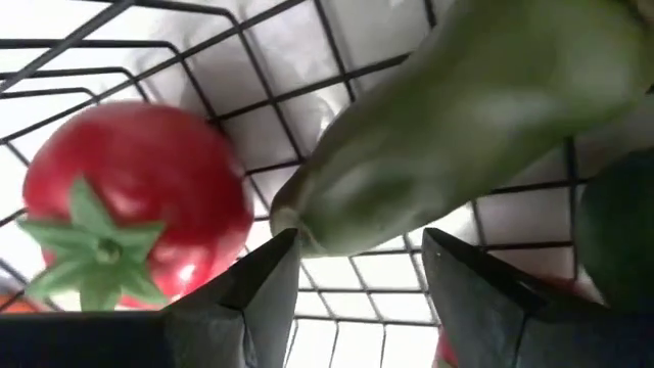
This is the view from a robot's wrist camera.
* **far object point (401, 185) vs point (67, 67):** Point (67, 67).
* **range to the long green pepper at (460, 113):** 0.087 m.
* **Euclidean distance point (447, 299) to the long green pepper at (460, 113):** 0.049 m.
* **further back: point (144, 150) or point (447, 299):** Point (144, 150).
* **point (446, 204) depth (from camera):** 0.100 m.
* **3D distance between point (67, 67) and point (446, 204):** 0.185 m.
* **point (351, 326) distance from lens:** 0.209 m.
